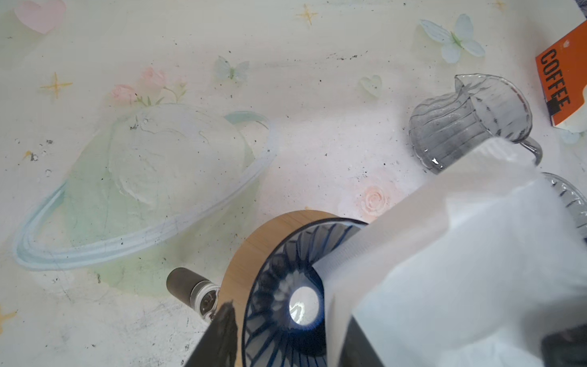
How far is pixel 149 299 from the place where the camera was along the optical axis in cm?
26.3

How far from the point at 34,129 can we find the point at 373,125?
0.391 m

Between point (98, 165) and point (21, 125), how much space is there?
0.088 m

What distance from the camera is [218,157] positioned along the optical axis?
12.16 inches

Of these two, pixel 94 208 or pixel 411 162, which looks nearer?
pixel 94 208

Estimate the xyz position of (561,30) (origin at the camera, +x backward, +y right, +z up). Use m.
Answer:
(-0.507, 0.502, 0.269)

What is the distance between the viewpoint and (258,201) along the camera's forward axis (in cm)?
30.8

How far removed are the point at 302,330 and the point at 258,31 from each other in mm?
341

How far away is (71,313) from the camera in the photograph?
0.247 metres

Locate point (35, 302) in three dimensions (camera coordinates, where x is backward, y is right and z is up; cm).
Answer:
(-24.2, -23.2, -10.0)

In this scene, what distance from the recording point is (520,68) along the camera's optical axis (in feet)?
1.502

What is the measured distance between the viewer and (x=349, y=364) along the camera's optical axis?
7.5cm

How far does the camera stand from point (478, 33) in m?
0.457

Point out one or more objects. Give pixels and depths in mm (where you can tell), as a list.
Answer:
- blue ribbed dripper (284,362): 156 mm
- glass pitcher (467,120)
- small dark cylinder (187,288)

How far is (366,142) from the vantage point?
358 mm

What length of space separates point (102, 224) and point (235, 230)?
0.432ft

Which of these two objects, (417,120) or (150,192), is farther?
(417,120)

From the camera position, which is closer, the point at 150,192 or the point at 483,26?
the point at 150,192
